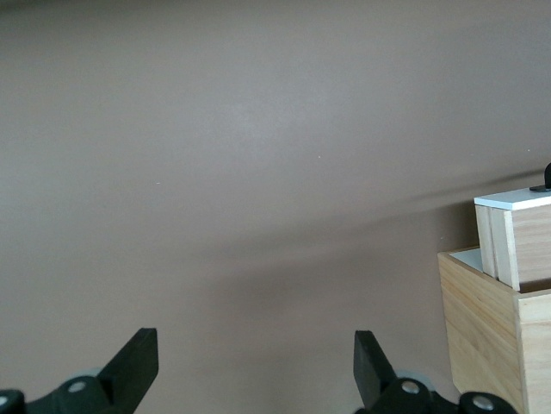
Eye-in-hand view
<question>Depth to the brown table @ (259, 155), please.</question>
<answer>Around 561 mm.</answer>
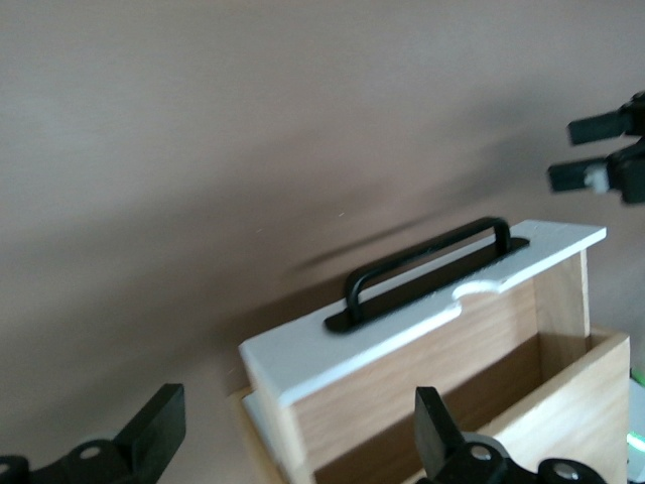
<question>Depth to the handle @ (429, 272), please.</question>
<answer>Around 326 mm.</answer>
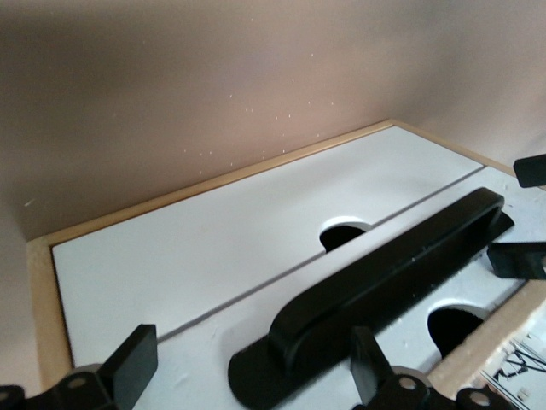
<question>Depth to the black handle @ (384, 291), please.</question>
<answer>Around 173 mm.</answer>
